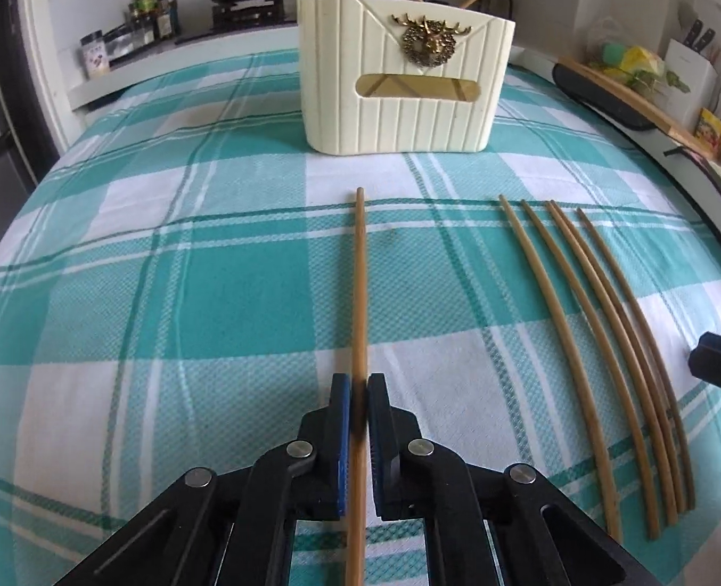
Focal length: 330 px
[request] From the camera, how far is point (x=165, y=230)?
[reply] About 18.4 cm
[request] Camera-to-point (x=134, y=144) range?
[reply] About 27.4 cm
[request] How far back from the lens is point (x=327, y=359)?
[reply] About 13.7 cm
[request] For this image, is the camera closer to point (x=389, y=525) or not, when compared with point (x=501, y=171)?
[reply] Yes
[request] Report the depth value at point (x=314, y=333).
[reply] About 14.5 cm
